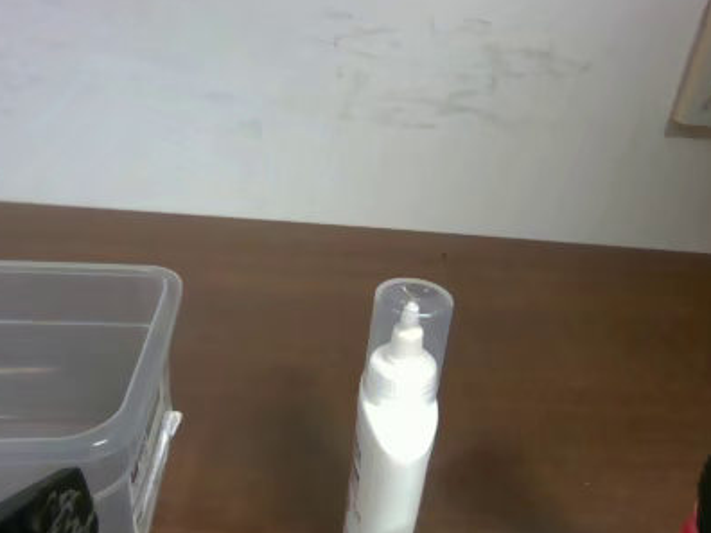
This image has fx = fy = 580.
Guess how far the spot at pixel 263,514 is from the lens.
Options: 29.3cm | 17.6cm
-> 29.3cm
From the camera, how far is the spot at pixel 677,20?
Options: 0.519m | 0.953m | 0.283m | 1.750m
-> 0.519m
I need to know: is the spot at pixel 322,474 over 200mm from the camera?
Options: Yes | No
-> Yes
